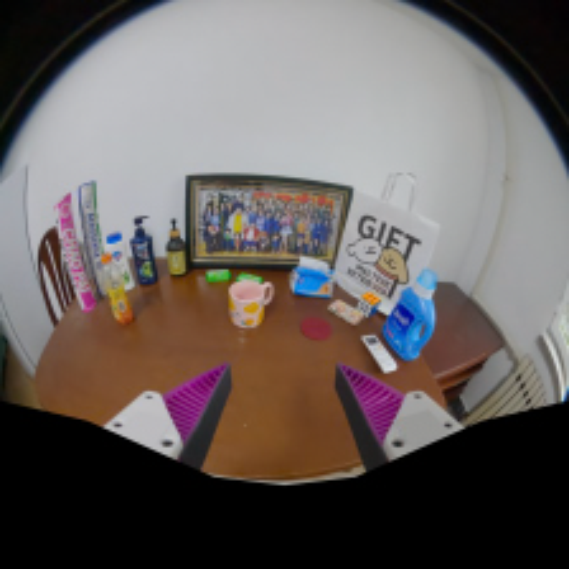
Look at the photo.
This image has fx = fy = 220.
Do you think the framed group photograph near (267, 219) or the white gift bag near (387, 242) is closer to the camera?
The white gift bag is closer to the camera.
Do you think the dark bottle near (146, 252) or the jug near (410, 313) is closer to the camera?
The jug is closer to the camera.
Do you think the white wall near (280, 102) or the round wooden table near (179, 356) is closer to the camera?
The round wooden table is closer to the camera.
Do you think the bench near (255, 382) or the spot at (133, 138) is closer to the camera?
The bench near (255, 382) is closer to the camera.
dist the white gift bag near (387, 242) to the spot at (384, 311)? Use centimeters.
My estimate is 22.9 cm.
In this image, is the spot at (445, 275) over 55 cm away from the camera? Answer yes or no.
yes
